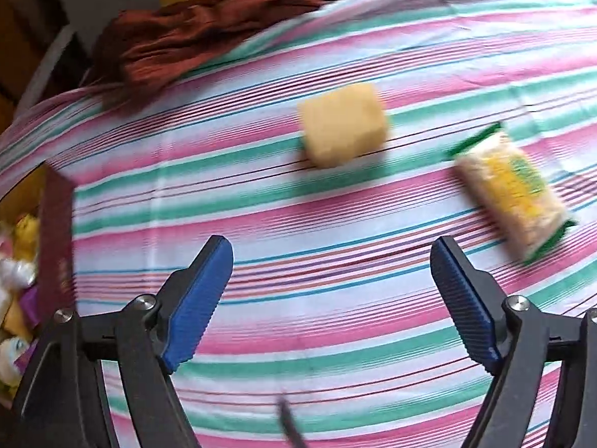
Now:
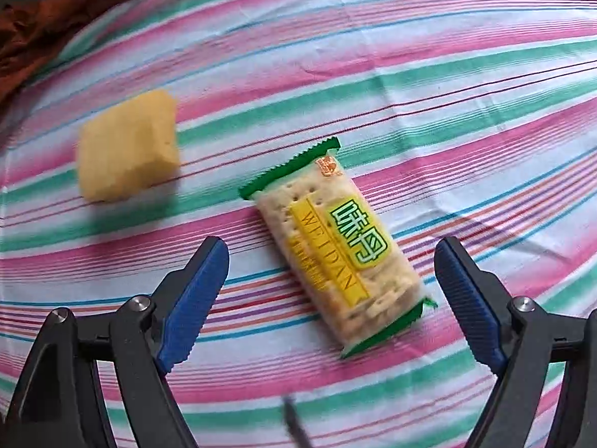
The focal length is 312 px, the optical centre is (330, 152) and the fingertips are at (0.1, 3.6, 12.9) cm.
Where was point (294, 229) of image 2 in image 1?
[490, 175]
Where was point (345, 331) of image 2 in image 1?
[527, 240]
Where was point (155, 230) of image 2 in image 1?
[366, 188]
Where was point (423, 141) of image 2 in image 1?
[547, 128]
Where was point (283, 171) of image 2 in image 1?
[473, 140]
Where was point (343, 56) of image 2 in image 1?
[487, 73]
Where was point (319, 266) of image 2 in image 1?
[507, 196]
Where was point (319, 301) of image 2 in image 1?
[507, 222]
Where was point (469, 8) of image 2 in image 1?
[559, 41]
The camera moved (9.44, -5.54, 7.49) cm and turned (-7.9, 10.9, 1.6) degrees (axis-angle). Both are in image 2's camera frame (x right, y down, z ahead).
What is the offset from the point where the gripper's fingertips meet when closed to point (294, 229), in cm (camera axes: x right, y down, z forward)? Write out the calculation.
Same point in image 1: (490, 175)
Lens distortion: too large to triangulate
Depth by eye ~ 15.5 cm
Right of the camera = (x - centre x) * depth / focal length = (294 - 330) * 15.5 / 312 = -1.8 cm
Down from the camera = (y - centre y) * depth / focal length = (229 - 152) * 15.5 / 312 = 3.8 cm
Offset = (right, down, depth) - fingertips = (-1.8, 3.8, 15.5) - (0.1, 3.6, 12.9) = (-1.9, 0.2, 2.6) cm
Between the fingers? no
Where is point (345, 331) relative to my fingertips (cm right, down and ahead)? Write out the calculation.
Same point in image 1: (527, 240)
Lens distortion: noticeable, but triangulation still works here
Corrected for the turn = (527, 240) rotated by (7.9, -10.9, -1.6) degrees = (450, 185)
Disparity in y = 185 - 331 = -146 px
Pixels from centre = 185 - 152 = 33 px
Depth = (focal length * move down - pixels from centre * move ahead) / disparity = (312 * (-5.54) - 33 * 7.49) / (-146) = (-1728.48 - 247.17) / (-146) = -1975.65 / (-146) = 13.5 cm
Right of the camera ~ 0.8 cm
Down from the camera ~ 8.7 cm
Offset = (right, down, depth) - fingertips = (0.8, 8.7, 13.5) - (0.1, 3.6, 12.9) = (0.7, 5.1, 0.6) cm
Between the fingers? no
